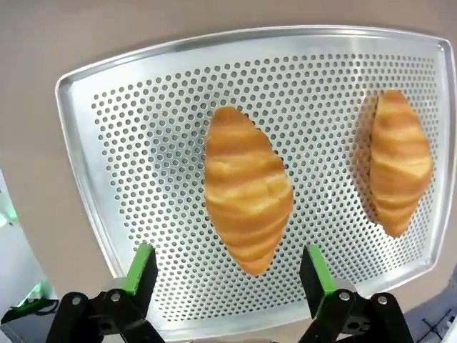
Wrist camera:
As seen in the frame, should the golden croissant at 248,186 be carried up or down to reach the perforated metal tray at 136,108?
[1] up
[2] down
[1] up
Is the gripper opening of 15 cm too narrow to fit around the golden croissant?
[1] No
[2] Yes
[1] No
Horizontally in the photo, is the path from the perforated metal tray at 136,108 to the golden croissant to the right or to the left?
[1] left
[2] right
[2] right
